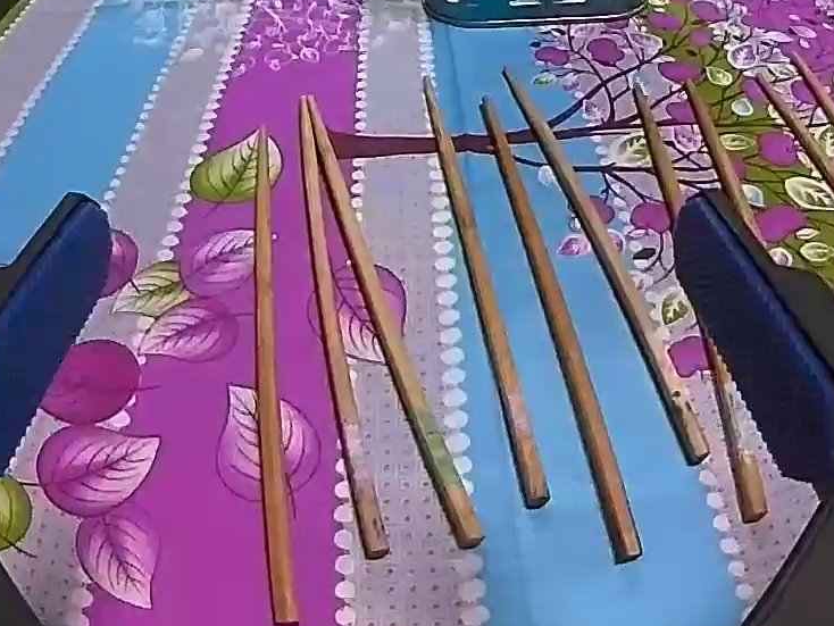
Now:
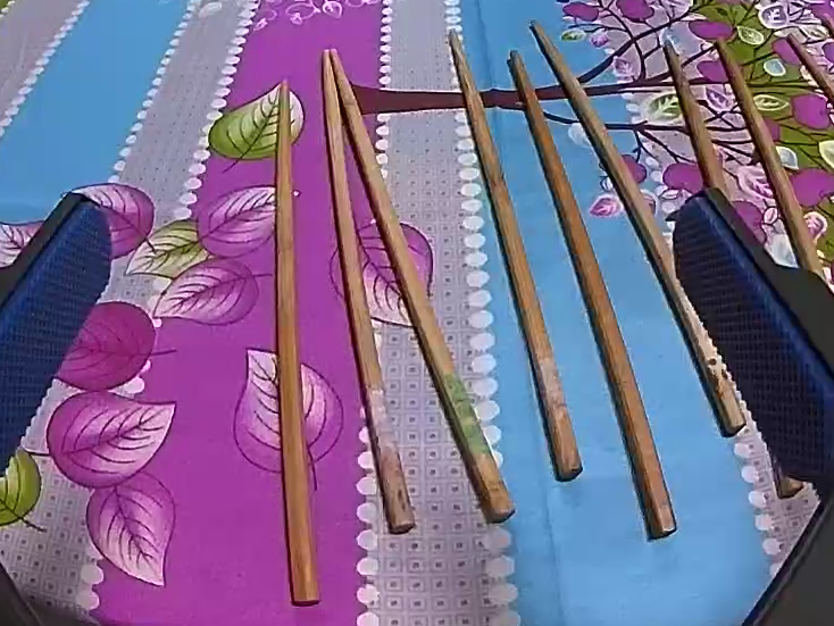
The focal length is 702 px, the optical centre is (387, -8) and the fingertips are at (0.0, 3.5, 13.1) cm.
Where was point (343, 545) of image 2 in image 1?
[321, 571]
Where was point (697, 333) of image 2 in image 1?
[662, 365]
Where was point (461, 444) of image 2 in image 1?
[433, 475]
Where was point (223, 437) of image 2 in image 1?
[206, 469]
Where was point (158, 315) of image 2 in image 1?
[142, 352]
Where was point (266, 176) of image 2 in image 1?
[245, 219]
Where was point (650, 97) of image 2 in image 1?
[619, 139]
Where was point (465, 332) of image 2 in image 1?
[437, 368]
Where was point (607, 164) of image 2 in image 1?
[575, 205]
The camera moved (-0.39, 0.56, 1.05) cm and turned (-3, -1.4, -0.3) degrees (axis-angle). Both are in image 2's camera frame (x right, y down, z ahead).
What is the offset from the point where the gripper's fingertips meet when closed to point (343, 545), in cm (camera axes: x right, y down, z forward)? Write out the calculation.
Match in image 1: (321, 571)
Lens distortion: too large to triangulate
Estimated depth ≈ 14.5 cm
Right of the camera ≈ -1.2 cm
Down from the camera ≈ 14.9 cm
Offset = (right, down, depth) − fingertips = (-1.2, 14.9, 14.5) − (0.0, 3.5, 13.1) = (-1.2, 11.4, 1.4) cm
Between the fingers? no
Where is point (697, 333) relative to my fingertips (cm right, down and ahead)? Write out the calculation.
Match in image 1: (662, 365)
Lens distortion: too large to triangulate
Estimated depth ≈ 19.4 cm
Right of the camera ≈ 10.1 cm
Down from the camera ≈ 11.2 cm
Offset = (right, down, depth) − fingertips = (10.1, 11.2, 19.4) − (0.0, 3.5, 13.1) = (10.1, 7.7, 6.3) cm
Between the fingers? no
